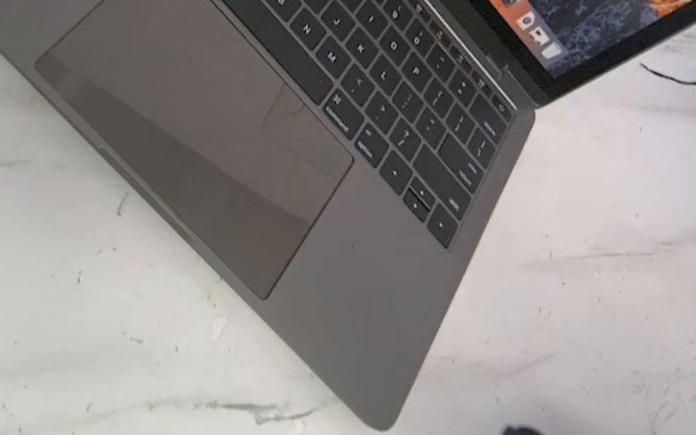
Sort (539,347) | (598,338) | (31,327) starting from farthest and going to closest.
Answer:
(598,338), (539,347), (31,327)

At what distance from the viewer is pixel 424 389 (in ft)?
1.05

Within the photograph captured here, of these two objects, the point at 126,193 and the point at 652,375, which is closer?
the point at 126,193

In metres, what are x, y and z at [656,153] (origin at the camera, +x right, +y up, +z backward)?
(0.214, 0.048, -0.476)

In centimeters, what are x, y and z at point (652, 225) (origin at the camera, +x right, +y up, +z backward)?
(20.1, -0.1, -45.8)

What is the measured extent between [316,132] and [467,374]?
145mm

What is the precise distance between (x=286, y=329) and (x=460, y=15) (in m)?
0.21

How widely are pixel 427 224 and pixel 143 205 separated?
0.498 feet

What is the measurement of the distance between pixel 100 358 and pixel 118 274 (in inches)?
1.23

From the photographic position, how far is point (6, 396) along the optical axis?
0.20 meters

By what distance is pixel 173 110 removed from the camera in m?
0.24

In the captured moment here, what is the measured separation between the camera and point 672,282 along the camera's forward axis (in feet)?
1.51

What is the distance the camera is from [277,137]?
0.28m

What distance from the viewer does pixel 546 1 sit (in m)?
0.35

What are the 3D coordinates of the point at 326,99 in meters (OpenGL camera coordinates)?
(-0.013, 0.057, -0.295)

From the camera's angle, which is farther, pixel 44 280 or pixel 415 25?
pixel 415 25

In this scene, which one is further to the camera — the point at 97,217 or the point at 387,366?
the point at 387,366

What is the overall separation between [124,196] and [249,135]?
0.07 meters

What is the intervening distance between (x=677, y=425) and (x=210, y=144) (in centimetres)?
35.1

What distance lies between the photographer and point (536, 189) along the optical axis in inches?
15.49

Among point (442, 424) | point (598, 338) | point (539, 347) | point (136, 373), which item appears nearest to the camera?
point (136, 373)

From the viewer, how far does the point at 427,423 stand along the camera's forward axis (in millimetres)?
318

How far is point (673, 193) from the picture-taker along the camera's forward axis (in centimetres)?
48.0
